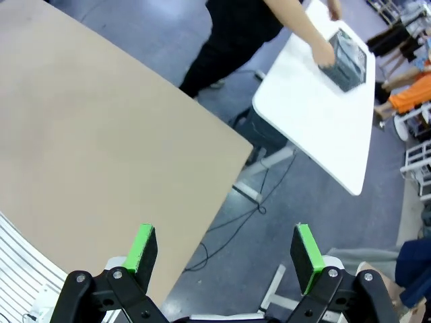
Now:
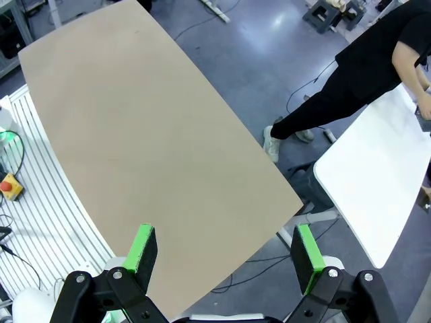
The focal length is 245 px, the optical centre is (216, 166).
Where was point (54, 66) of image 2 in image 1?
out of view
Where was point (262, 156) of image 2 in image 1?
[189, 105]
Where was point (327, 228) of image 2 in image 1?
[287, 169]
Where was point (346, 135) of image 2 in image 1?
[279, 63]
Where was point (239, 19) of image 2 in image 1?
out of view
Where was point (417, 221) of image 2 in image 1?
[376, 140]
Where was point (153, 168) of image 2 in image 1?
[69, 155]
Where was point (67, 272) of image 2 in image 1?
[29, 305]
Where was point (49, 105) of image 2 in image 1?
out of view
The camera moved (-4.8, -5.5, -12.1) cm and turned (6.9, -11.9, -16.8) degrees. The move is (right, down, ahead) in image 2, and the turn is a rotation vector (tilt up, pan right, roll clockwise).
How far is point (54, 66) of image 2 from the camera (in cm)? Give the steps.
In image 1: out of view, so can't triangulate
Depth ≈ 74.0 cm
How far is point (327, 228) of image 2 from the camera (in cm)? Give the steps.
In image 1: (287, 169)
Lens distortion: too large to triangulate
Depth ≈ 183.4 cm
